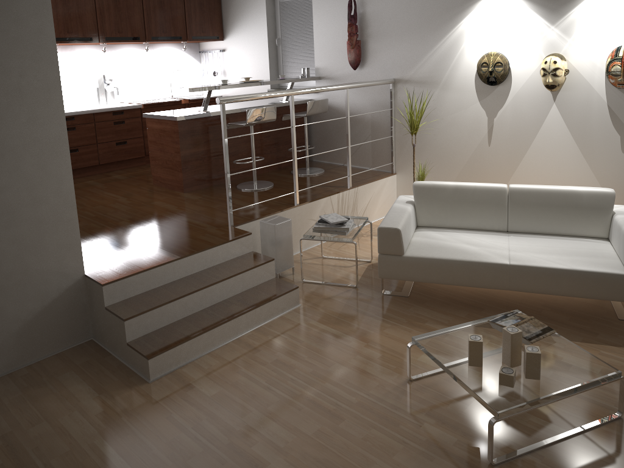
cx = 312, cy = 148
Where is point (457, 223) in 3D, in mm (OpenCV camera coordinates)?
(1148, 592, 4197)

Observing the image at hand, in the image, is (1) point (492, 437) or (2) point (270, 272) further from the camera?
(2) point (270, 272)

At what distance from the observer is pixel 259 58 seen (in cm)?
724

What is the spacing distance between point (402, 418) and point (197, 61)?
21.3ft

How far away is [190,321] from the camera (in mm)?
3420

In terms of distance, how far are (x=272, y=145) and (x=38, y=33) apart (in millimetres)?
3415

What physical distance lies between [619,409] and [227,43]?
20.9 ft

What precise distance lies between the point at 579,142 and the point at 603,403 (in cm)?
243

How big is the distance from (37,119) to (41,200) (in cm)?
49

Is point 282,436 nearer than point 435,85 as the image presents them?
Yes

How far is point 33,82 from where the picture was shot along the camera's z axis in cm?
315

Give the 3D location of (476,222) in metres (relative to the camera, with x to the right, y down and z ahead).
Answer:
(1.28, 0.58, 4.15)

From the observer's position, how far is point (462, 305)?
3.79 m

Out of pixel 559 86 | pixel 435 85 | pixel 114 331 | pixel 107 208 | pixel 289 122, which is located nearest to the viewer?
pixel 114 331

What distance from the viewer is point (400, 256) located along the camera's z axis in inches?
149

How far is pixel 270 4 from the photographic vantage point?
7.04 meters

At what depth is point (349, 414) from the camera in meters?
2.70

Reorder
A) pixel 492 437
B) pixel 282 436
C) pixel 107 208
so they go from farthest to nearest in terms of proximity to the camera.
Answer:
pixel 107 208, pixel 282 436, pixel 492 437

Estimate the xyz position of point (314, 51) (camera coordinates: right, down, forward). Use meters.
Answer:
(0.03, -1.22, 6.72)

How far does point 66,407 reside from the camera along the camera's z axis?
2849 mm

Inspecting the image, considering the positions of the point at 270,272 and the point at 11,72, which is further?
the point at 270,272

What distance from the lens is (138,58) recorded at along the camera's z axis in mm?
7448

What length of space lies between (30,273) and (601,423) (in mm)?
3212
